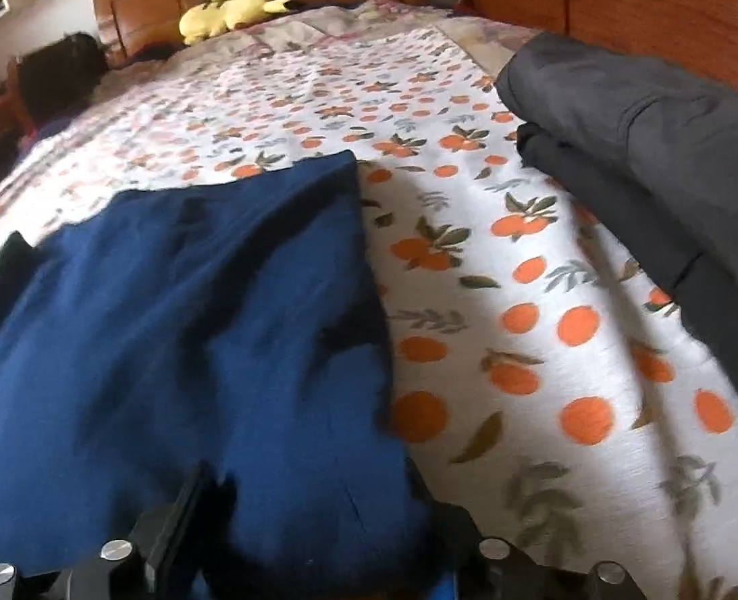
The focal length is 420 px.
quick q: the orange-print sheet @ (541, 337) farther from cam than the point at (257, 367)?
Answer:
yes
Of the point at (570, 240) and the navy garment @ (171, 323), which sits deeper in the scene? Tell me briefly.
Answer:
The point at (570, 240) sits farther back.
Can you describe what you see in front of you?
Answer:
I see a navy blue piece of fabric near my gripper on a bed with an orange-print sheet, with folded dark gray and black fabric to the right and a yellow plush toy in the background.
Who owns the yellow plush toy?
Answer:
I can't tell who owns it from what I see.
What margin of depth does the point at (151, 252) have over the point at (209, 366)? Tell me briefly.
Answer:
Approximately 3.0 inches.
